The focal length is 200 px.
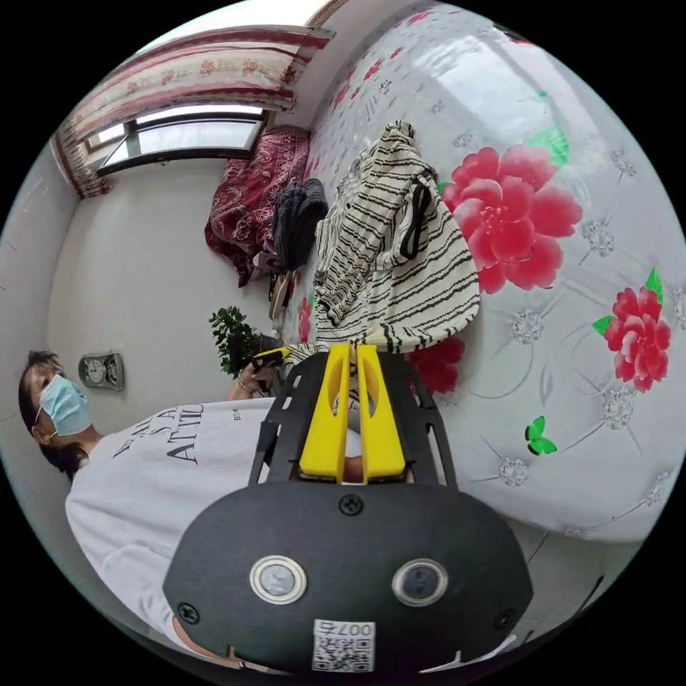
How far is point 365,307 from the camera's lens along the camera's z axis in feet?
1.224

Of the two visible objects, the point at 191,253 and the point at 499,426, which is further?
the point at 191,253

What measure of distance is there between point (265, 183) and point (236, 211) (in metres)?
0.265

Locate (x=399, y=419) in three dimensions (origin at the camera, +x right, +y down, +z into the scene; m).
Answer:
(0.021, 0.027, 0.073)

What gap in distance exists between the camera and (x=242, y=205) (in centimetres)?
90.7

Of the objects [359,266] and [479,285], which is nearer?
[479,285]

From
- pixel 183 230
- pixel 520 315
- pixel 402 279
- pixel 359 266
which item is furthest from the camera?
pixel 183 230

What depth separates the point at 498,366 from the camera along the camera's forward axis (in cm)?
16.0

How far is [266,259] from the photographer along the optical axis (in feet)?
3.565

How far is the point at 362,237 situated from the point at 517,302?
289 millimetres

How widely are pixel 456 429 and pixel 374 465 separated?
0.190 meters

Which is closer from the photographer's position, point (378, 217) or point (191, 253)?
point (378, 217)

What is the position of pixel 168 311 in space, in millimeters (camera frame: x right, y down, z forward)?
(-1191, -256, 1031)

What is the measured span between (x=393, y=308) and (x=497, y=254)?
0.173m

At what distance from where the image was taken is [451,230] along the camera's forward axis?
0.616ft

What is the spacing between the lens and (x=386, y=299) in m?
0.315

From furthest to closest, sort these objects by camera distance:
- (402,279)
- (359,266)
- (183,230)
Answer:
(183,230)
(359,266)
(402,279)

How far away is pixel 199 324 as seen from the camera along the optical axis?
3.774 feet

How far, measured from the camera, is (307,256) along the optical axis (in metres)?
0.762

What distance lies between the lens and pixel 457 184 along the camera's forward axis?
175 millimetres

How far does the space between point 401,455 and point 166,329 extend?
1559 millimetres

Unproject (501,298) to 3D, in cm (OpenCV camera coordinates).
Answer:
(15.2, -5.0, 15.4)

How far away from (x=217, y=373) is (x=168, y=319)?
1.701 feet
